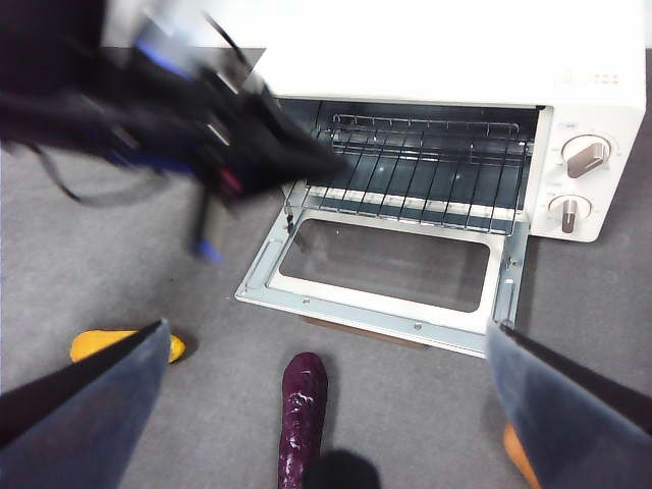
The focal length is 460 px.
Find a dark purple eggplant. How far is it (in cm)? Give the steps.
Pixel: (304, 377)
Edges: (282, 420), (323, 422)
Size in pixels = √((323 - 282)² + (422 - 420)²) = 41 px
Real size ≈ 3.8 cm
Depth = focal length × real size / size in pixels = 460 × 3.8 / 41 = 42.6 cm
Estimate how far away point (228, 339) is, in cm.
53.0
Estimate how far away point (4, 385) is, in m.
0.552
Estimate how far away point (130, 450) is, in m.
0.108
